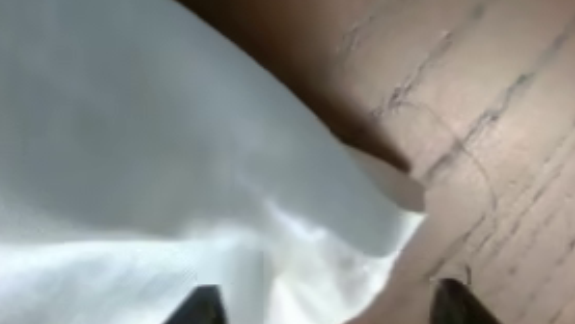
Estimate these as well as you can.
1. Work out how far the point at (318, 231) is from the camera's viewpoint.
approx. 115 millimetres
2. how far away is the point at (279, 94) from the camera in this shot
approx. 109 millimetres
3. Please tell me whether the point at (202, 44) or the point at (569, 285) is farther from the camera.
the point at (569, 285)
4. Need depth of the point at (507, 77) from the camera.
approx. 115 millimetres
